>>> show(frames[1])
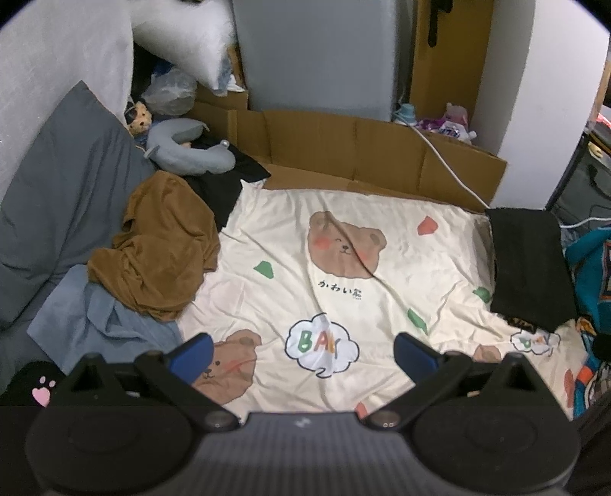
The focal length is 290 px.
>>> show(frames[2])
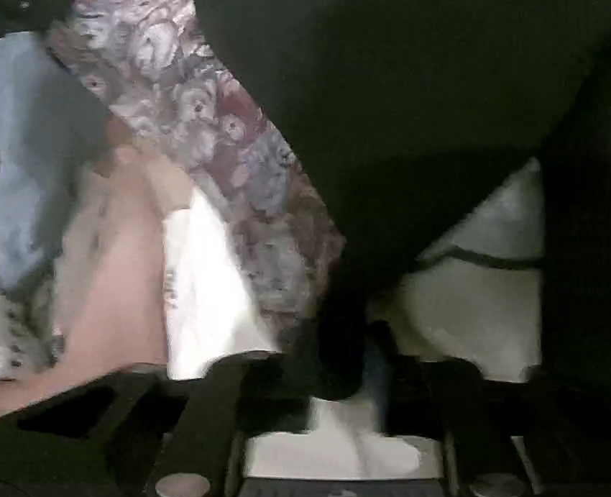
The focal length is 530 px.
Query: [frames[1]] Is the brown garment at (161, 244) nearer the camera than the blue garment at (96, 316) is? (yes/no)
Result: No.
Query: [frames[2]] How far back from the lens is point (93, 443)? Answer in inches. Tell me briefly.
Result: Roughly 2.6 inches from the viewpoint.
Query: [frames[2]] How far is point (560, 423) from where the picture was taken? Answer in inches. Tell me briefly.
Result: Around 2.8 inches.
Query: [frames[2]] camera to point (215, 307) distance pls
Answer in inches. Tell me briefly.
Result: Around 10.5 inches.
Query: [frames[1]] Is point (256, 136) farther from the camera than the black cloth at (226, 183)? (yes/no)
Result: Yes.
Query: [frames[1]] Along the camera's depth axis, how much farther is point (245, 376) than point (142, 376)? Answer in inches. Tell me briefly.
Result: Roughly 17.5 inches.
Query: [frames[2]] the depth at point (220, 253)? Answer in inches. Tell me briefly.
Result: Approximately 10.5 inches.
